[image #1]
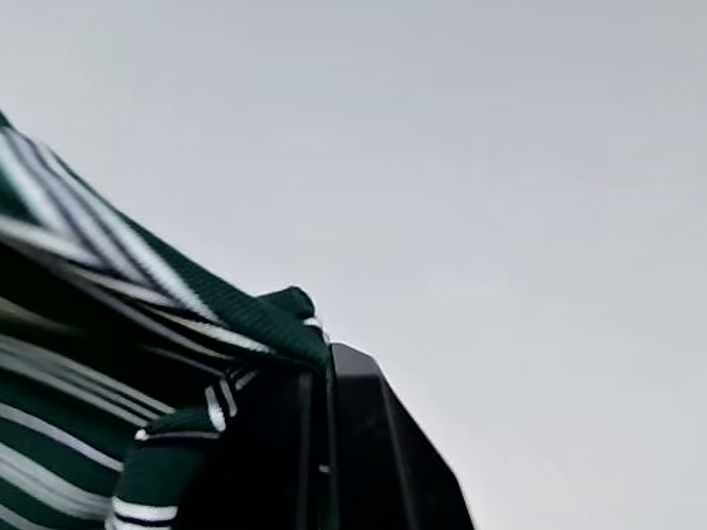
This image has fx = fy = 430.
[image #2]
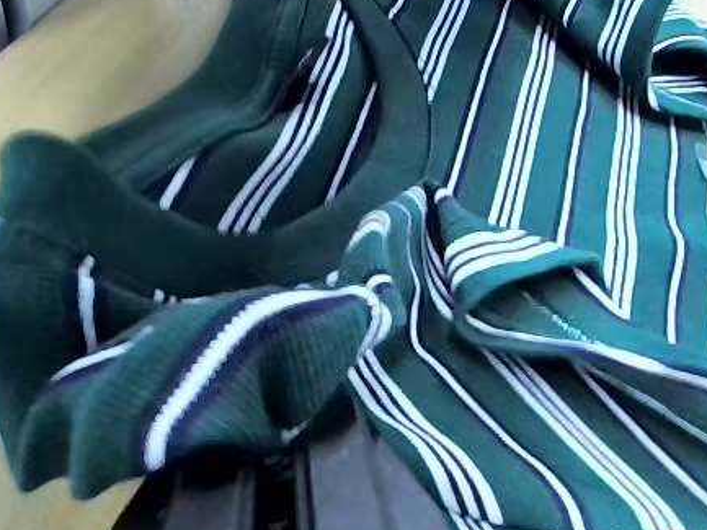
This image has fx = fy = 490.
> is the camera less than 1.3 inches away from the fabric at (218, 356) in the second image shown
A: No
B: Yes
A
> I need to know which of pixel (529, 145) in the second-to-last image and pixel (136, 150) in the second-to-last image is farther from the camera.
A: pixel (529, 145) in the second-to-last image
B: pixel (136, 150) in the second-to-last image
B
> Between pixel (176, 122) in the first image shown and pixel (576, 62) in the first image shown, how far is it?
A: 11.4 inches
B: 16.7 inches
B
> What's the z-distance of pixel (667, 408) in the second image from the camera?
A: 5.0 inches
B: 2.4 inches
A
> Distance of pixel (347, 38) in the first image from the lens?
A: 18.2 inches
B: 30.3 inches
A
